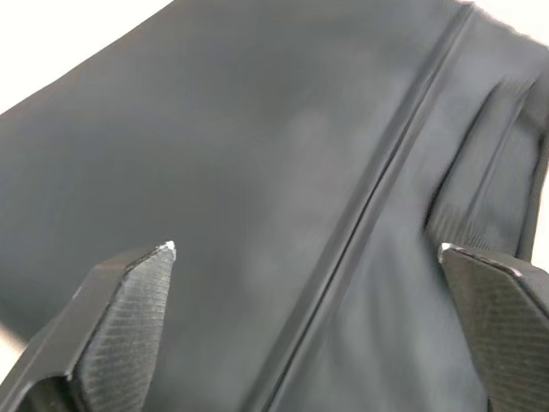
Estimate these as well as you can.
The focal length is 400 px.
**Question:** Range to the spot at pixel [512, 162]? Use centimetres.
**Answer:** 26 cm

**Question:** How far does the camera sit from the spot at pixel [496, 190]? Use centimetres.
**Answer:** 25 cm

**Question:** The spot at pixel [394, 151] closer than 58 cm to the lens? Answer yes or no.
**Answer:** Yes

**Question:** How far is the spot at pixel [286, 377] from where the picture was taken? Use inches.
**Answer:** 7 in

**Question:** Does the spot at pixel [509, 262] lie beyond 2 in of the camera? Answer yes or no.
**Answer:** Yes

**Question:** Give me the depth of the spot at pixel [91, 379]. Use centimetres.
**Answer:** 6 cm

